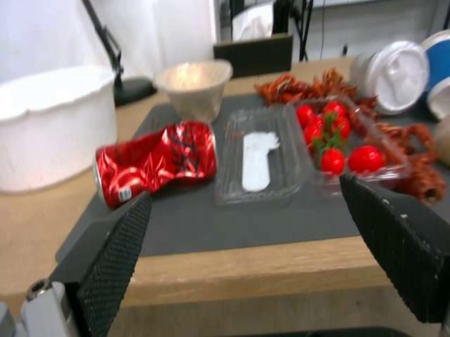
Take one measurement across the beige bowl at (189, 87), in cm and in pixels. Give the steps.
Actual span ≈ 12.7 cm
Edges: (154, 82), (222, 92)
Apparent span = √((222 - 154)² + (92 - 82)²) = 69 px
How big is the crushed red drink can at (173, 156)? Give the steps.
Actual span ≈ 13.5 cm
Edges: (96, 181), (215, 143)
Apparent span = √((215 - 96)² + (181 - 143)²) = 125 px
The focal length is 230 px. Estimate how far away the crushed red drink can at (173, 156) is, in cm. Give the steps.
Distance = focal length · actual span / apparent span = 230 · 13.5 / 125 = 24.8 cm
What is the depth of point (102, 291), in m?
0.076
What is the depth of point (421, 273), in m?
0.070
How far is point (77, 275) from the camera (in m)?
0.068
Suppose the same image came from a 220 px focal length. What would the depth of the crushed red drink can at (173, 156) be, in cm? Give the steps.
Distance = focal length · actual span / apparent span = 220 · 13.5 / 125 = 23.8 cm
